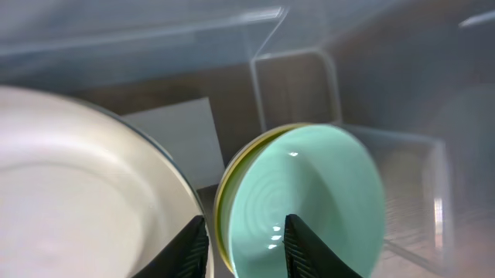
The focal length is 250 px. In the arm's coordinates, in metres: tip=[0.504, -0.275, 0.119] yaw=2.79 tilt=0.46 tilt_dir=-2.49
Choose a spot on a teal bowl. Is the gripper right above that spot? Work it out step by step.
Teal bowl: at (312, 177)
Where the gripper would land: (211, 169)
Error right in the picture ≈ 0.078 m
Error up in the picture ≈ -0.004 m
Picture right, in the arm's axes = (cos(yaw), sin(yaw)) = (cos(2.79), sin(2.79)) = (-0.939, 0.344)
Picture up, in the arm's axes = (-sin(yaw), cos(yaw)) = (-0.344, -0.939)
Move = error right × picture right + error up × picture up = 0.078 × (-0.939, 0.344) + (-0.004) × (-0.344, -0.939) = (-0.072, 0.031) m
Goal = tip + move = (0.504, -0.275) + (-0.072, 0.031) = (0.432, -0.244) m
Distance to move = √((-0.072)² + 0.031²) = 0.078 m
Lined up (within 0.02 m)? 0.078 ≥ 0.02, so no
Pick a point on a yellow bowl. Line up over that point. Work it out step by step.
Yellow bowl: at (237, 166)
Where the gripper would land: (211, 169)
Error right in the picture ≈ 0.012 m
Error up in the picture ≈ 0.012 m
Picture right, in the arm's axes = (cos(yaw), sin(yaw)) = (cos(2.79), sin(2.79)) = (-0.939, 0.344)
Picture up, in the arm's axes = (-sin(yaw), cos(yaw)) = (-0.344, -0.939)
Move = error right × picture right + error up × picture up = 0.012 × (-0.939, 0.344) + 0.012 × (-0.344, -0.939) = (-0.015, -0.007) m
Goal = tip + move = (0.504, -0.275) + (-0.015, -0.007) = (0.489, -0.282) m
Distance to move = √((-0.015)² + (-0.007)²) = 0.017 m
Lined up to begin with (within 0.02 m)? 0.017 < 0.02, so yes
